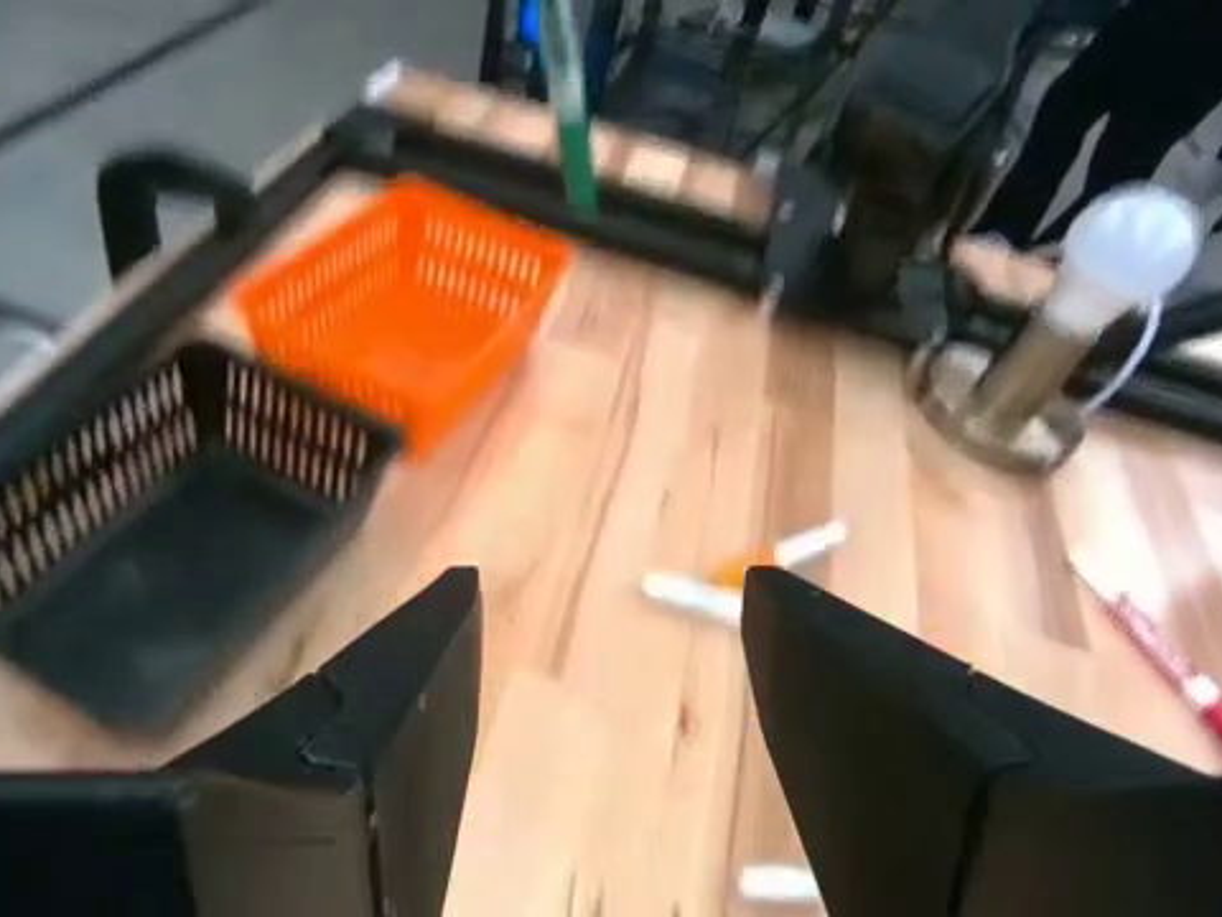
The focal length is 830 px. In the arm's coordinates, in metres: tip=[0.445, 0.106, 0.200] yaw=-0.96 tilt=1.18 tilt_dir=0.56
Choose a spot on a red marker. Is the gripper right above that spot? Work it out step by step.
Red marker: at (1197, 689)
Spot straight below the gripper: below the image
Offset right in the image ≈ 0.323 m
Offset up in the image ≈ 0.142 m
Image right, in the arm's axes = (cos(yaw), sin(yaw)) = (cos(-0.96), sin(-0.96)) = (0.574, -0.819)
Image up, in the arm's axes = (-sin(yaw), cos(yaw)) = (0.819, 0.574)
Move = offset right * image right + offset up * image up = 0.323 * (0.574, -0.819) + 0.142 * (0.819, 0.574) = (0.302, -0.183) m
Goal = tip + move = (0.445, 0.106) + (0.302, -0.183) = (0.747, -0.077) m
Distance to move = sqrt(0.302^2 + (-0.183)^2) = 0.353 m
Lined up (within 0.02 m)? 0.353 >= 0.02, so no
